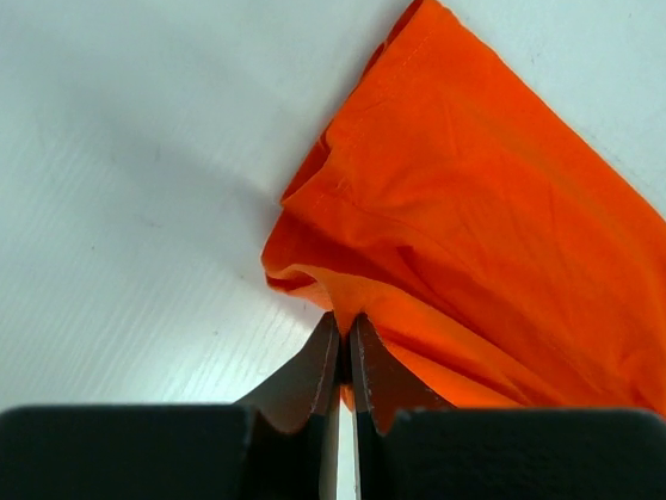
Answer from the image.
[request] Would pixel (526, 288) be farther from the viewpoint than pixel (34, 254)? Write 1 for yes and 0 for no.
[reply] 1
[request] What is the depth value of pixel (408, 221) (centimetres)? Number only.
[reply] 26.2
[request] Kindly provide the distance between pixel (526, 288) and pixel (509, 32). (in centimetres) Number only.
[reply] 14.9
